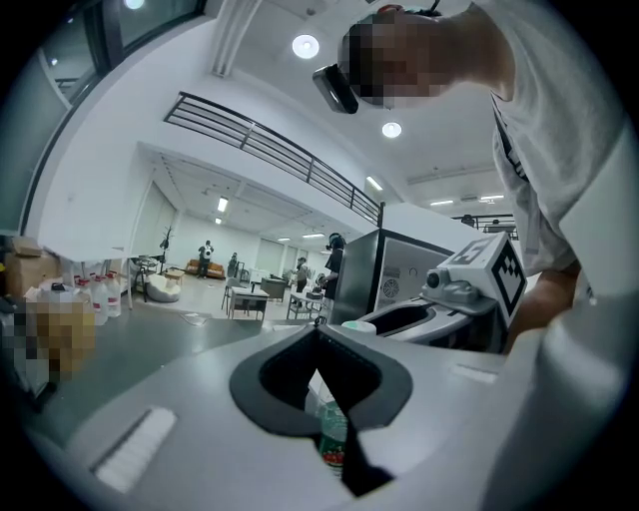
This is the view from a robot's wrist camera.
is the spot at (x=334, y=126) nearer to camera compared to the dark cabinet at (x=394, y=269)
(yes/no) -> no
If I drew a straight line from the spot at (x=321, y=145) to the dark cabinet at (x=394, y=269), how long would it be? -> ~4.23 m
Which is closer to where the photo was taken from, the spot at (x=371, y=136) or the spot at (x=408, y=277)? -> the spot at (x=408, y=277)
